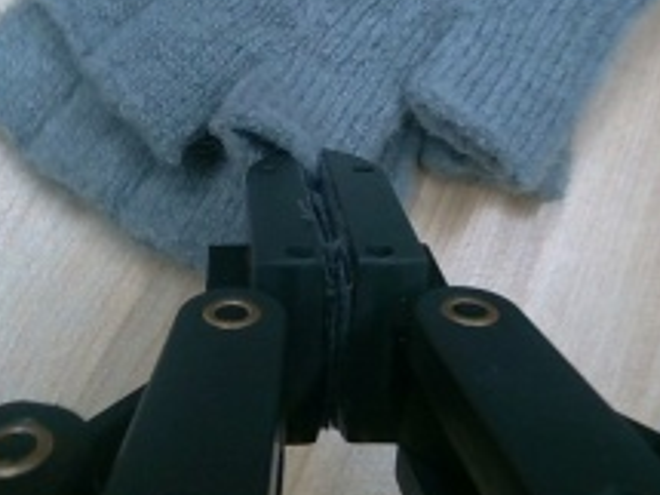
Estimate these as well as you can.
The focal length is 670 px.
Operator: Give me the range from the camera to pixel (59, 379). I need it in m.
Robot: 0.114
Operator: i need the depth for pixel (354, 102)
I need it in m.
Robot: 0.120
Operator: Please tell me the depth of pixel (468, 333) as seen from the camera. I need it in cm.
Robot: 7.5
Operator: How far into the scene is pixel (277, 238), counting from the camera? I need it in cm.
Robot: 8.7
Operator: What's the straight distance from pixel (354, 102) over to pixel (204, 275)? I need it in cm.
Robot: 4.1
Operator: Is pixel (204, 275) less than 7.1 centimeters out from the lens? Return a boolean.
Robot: false
